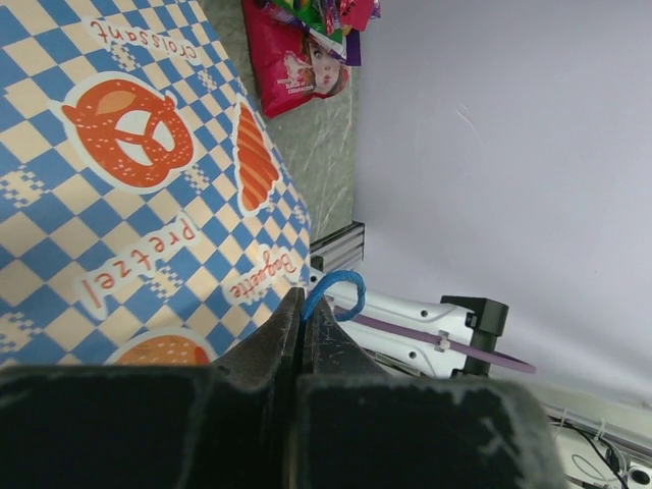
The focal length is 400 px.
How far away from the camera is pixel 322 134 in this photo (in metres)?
0.705

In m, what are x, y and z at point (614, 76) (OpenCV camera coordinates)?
(0.454, -0.267, 0.618)

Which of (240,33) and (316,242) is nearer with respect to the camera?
(240,33)

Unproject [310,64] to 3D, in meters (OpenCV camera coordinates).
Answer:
(-0.020, -0.242, 0.527)

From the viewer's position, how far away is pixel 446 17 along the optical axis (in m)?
0.711

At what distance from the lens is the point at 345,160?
80.0cm

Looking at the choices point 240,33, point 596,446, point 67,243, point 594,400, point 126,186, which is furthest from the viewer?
point 594,400

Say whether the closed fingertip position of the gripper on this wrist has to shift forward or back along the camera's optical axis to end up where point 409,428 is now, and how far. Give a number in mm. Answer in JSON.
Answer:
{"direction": "back", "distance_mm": 117}

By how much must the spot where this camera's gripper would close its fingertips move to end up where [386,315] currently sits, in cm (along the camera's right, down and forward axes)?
(4.9, 3.7, 17.7)

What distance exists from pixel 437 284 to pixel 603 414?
1.340 feet

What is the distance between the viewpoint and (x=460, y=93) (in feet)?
2.422

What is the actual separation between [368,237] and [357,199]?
95mm

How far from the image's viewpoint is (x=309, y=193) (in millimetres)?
708

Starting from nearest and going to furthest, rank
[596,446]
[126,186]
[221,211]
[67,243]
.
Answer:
1. [67,243]
2. [126,186]
3. [221,211]
4. [596,446]

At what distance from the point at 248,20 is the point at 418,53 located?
38.9 cm

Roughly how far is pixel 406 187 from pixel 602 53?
1.285 ft

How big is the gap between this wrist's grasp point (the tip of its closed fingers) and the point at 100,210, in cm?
9.6

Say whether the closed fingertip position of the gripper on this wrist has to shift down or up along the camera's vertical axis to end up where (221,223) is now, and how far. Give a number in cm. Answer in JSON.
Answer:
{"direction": "up", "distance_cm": 3.1}

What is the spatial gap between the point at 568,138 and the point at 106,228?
747mm

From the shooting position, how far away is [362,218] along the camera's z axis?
93.0 centimetres

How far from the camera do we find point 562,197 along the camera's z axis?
715 millimetres

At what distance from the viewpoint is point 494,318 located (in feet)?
1.040

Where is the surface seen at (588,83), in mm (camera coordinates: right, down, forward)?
(426, -266, 638)

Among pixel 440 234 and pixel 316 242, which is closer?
pixel 316 242

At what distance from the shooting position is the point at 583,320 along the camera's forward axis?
2.551 ft

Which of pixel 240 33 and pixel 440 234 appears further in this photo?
pixel 440 234

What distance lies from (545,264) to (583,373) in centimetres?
25.4
